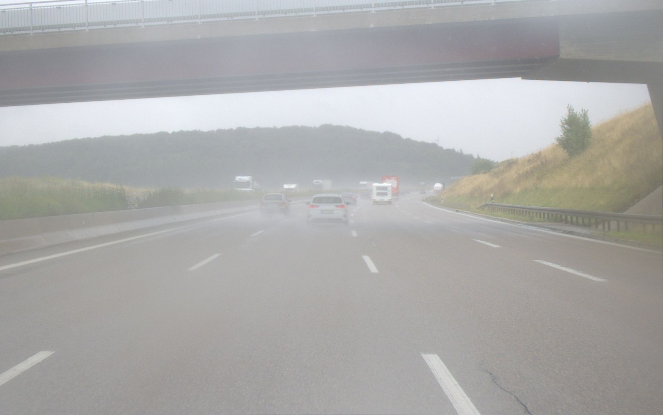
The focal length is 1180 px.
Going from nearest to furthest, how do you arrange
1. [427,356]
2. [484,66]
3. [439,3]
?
1. [427,356]
2. [439,3]
3. [484,66]

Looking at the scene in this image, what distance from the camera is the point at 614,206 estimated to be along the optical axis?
59636 millimetres

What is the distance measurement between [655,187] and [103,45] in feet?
89.0

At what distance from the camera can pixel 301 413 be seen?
8182mm

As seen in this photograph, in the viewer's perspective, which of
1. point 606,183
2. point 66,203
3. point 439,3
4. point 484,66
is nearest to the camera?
point 66,203

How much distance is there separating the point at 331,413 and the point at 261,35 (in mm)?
38669

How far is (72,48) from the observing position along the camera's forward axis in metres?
47.5

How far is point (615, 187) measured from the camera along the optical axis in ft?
215

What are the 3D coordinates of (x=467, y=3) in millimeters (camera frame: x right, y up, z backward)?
(5143, 7414, -44221)

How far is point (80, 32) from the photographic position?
46.2m

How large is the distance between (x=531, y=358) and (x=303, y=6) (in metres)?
35.7

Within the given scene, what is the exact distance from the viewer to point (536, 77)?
54.5 meters

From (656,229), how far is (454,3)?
11135 mm

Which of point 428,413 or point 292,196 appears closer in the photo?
point 428,413

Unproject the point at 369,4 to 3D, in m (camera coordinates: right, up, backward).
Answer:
(1.52, 7.49, -44.88)

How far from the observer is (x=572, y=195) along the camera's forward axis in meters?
75.7

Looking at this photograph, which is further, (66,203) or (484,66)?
(484,66)

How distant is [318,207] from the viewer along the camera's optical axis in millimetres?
49150

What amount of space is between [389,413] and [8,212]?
21.3 meters

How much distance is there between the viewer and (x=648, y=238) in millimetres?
38022

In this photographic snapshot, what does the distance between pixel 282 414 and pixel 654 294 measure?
10.8m

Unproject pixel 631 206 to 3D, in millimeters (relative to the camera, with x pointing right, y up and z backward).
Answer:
(14487, -173, -56734)

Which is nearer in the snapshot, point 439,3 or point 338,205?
point 439,3
